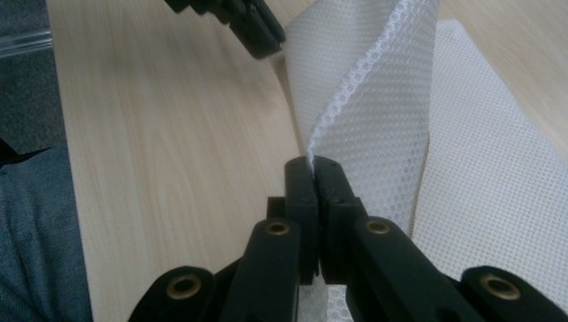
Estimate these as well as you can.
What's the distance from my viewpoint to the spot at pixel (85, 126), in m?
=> roughly 0.238 metres
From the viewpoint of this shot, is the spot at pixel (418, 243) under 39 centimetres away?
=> yes
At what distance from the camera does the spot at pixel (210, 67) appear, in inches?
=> roughly 10.8 inches
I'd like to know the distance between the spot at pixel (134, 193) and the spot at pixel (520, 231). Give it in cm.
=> roughly 30.1 centimetres
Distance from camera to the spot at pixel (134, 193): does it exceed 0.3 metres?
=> no
